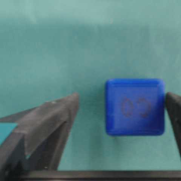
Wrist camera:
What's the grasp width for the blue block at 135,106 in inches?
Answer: around 1.5 in
